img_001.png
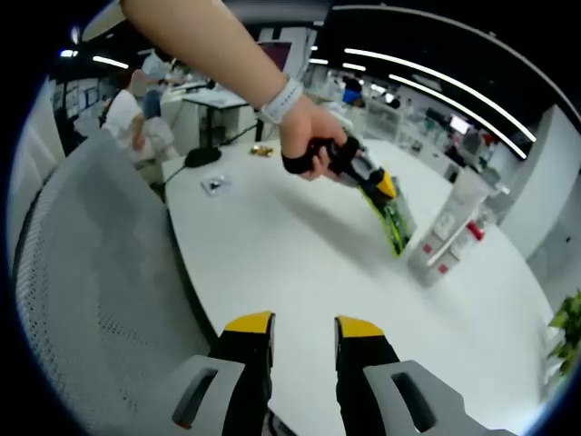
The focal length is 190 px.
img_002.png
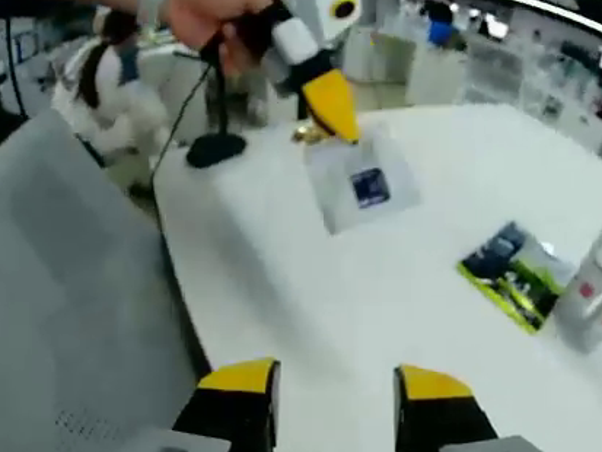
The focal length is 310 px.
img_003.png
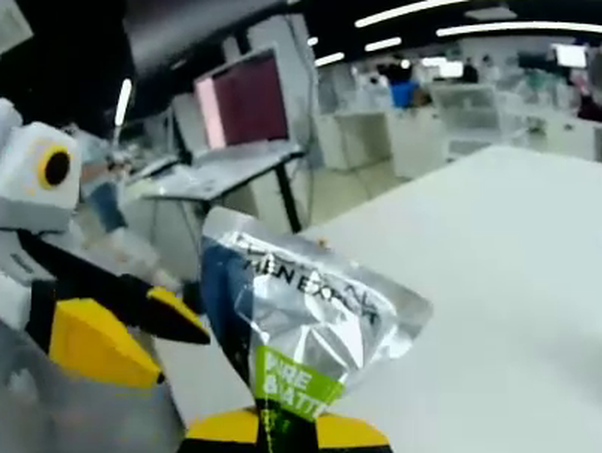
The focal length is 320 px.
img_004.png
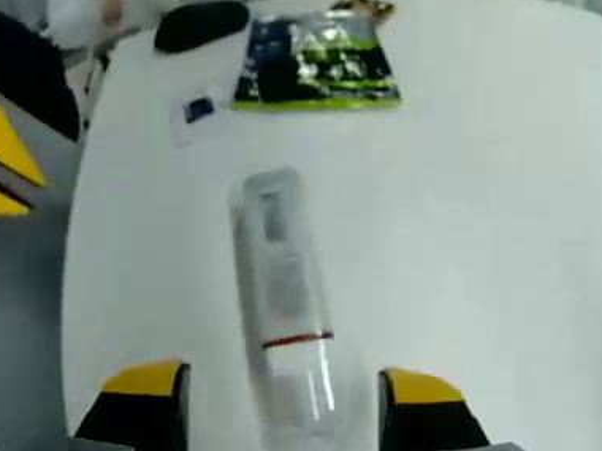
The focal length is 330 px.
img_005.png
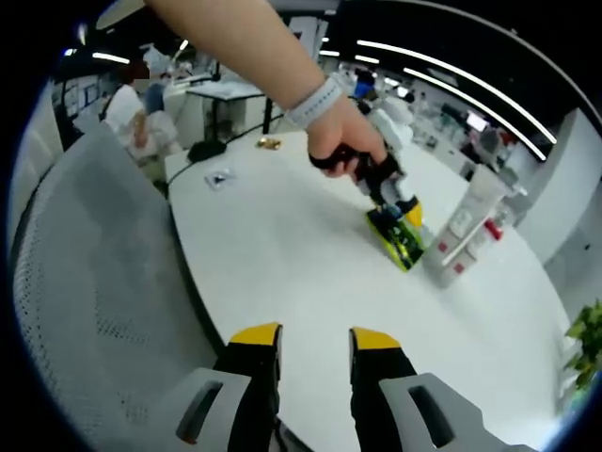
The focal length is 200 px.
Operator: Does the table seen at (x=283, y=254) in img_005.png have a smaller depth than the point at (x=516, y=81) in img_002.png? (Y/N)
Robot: Y
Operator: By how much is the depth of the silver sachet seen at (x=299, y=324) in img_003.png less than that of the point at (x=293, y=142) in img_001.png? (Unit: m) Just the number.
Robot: 0.101
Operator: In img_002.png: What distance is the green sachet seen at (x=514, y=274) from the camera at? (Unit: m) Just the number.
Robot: 0.278
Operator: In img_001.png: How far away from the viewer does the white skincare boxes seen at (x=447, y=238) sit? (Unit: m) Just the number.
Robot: 0.236
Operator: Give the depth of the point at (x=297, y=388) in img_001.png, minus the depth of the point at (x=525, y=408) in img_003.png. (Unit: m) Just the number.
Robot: -0.028
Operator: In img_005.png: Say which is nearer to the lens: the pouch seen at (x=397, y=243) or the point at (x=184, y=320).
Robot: point at (x=184, y=320)
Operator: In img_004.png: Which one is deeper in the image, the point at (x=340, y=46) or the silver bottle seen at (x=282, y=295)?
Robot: point at (x=340, y=46)
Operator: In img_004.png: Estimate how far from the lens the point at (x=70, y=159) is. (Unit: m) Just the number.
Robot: 0.221
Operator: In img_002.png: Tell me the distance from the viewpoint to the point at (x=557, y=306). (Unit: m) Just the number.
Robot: 0.235
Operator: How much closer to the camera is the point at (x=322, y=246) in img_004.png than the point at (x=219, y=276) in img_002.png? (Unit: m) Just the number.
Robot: 0.117
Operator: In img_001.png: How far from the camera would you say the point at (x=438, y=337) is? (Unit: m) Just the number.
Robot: 0.206
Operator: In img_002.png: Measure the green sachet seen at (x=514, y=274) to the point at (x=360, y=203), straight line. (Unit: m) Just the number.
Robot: 0.228
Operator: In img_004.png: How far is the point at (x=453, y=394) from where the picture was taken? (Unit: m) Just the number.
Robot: 0.080
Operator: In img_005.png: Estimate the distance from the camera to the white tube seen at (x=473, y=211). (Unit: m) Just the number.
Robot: 0.227
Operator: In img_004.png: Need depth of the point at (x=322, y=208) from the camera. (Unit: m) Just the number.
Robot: 0.180
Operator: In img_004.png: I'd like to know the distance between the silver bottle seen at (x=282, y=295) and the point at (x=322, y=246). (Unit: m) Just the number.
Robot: 0.048
